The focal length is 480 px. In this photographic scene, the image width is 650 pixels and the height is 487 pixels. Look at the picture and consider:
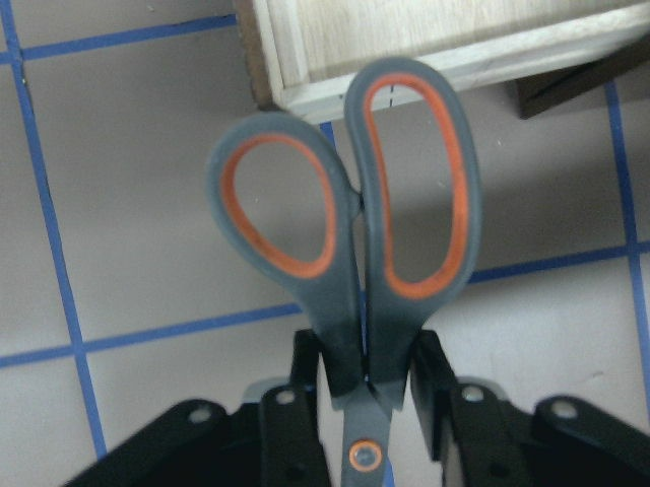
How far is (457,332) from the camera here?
39.4 cm

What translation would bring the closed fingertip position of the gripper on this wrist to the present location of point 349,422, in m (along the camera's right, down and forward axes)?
(-0.006, 0.020, -0.005)

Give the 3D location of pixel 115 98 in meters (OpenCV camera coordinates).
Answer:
(-0.174, -0.115, 0.378)

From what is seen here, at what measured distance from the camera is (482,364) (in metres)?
0.40

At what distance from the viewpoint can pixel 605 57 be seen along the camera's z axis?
0.29 meters

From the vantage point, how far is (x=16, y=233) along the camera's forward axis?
38.3cm

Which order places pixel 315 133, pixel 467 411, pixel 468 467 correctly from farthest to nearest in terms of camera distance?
pixel 315 133
pixel 467 411
pixel 468 467

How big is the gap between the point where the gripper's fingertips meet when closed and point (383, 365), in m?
0.01

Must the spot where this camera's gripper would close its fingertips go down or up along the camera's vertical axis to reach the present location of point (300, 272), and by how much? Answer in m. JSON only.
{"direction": "up", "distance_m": 0.030}

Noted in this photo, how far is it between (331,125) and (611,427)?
1.052 ft

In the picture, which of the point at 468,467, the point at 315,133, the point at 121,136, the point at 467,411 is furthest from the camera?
the point at 121,136

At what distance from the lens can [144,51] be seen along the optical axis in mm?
376

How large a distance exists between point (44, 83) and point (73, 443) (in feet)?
0.97

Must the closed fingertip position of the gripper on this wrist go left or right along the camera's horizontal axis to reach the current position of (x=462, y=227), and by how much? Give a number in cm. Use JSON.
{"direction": "right", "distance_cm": 2.8}

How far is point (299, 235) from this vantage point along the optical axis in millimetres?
387

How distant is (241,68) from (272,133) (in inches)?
10.69

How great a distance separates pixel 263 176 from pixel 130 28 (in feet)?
0.51

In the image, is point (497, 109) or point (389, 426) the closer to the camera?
point (389, 426)

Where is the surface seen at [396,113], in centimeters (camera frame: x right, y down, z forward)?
(5.1, -10.4, 38.2)

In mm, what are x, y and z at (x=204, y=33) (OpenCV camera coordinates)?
(-102, -165, 376)

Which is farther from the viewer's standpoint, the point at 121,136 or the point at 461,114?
the point at 121,136

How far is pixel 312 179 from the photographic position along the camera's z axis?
0.39 m

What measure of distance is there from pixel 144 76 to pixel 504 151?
295 mm

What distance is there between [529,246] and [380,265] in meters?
0.29

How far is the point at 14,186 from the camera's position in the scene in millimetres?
381

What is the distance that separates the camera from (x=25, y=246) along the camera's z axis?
384 millimetres
